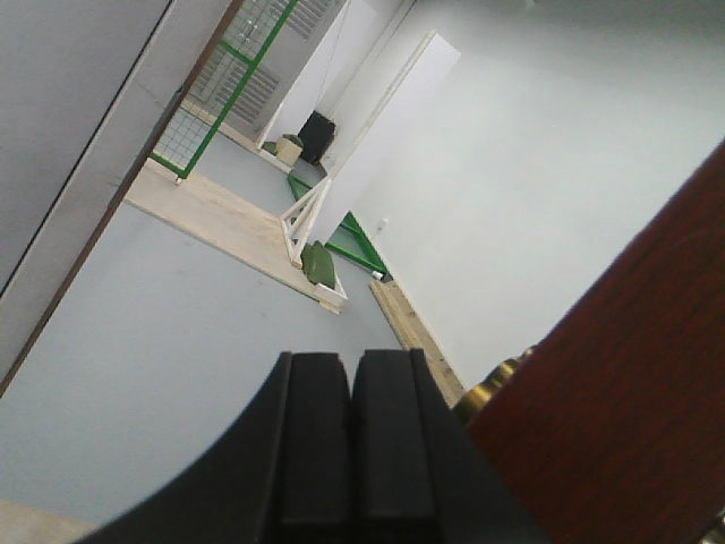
whether the spot at pixel x=526, y=473 is farther from the viewer than the spot at pixel x=85, y=475
Answer: no
whether the spot at pixel x=59, y=77 is farther from the viewer than the spot at pixel x=209, y=399
Answer: no
whether the spot at pixel x=126, y=275 is farther from the viewer than the spot at pixel x=53, y=396
Answer: yes
Compute the depth of the spot at pixel x=235, y=304 in camera coordinates. Answer in meters. No need to be exact. Tell me briefly.
Answer: About 3.0 metres.
Estimate the distance that separates the spot at pixel x=209, y=399 and the spot at pixel x=85, y=475. Answer in meters. No need to be exact. Tell me briefly.
Answer: Somewhere around 0.7 metres.
Length of the straight line joining the spot at pixel x=126, y=275 and the spot at pixel x=526, y=473? Answer in meters. No need to be exact. Tell me briefly.
Answer: Around 2.6 metres, point to point.
